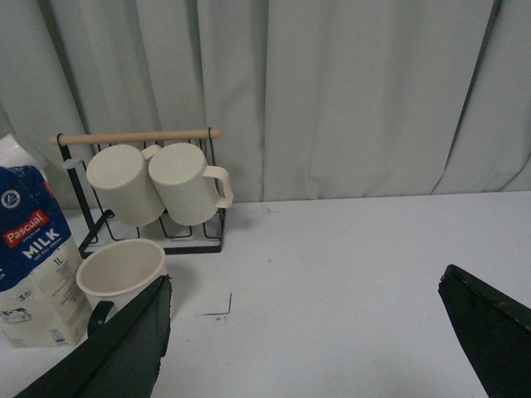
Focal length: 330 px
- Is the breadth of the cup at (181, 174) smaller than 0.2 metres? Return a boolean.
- True
